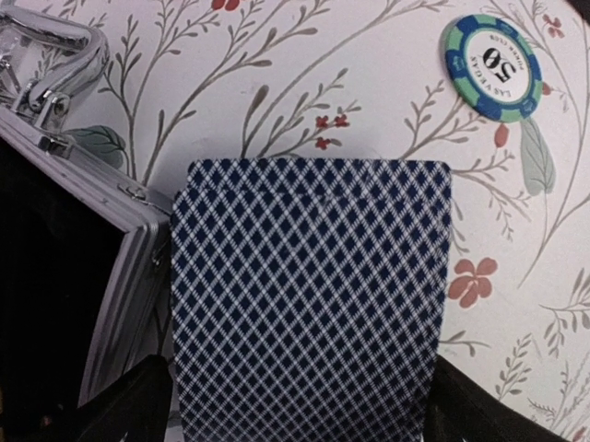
(1) How far does the point at (x=197, y=97) lie from the point of view of this shot? [cm] Number only.
Solution: 9.1
(2) How far does the point at (x=310, y=87) lie from the point of view of this shot? [cm] Number only.
Solution: 8.9
(3) How far does the point at (x=56, y=55) lie from the point of view of this shot? [cm] Number only.
Solution: 9.0
